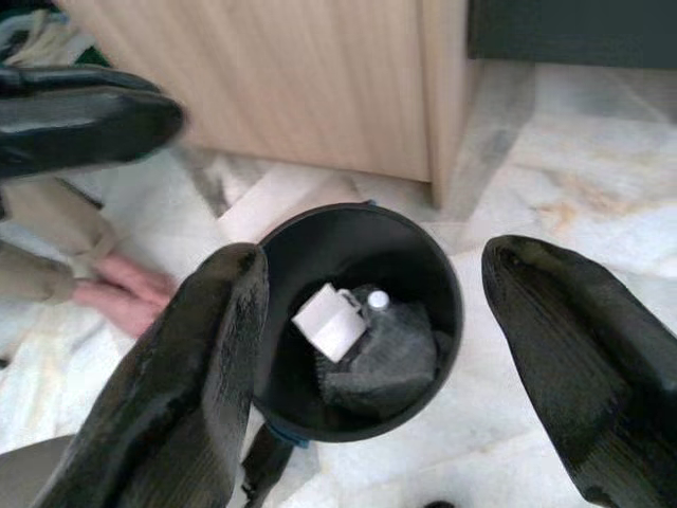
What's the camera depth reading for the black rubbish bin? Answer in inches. 24.7 in
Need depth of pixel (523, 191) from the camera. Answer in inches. 31.4 in
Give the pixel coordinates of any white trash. (329, 322)
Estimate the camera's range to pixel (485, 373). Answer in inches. 27.2 in
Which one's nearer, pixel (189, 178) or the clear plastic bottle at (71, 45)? I'd need a view that shows the clear plastic bottle, and this one doesn't.
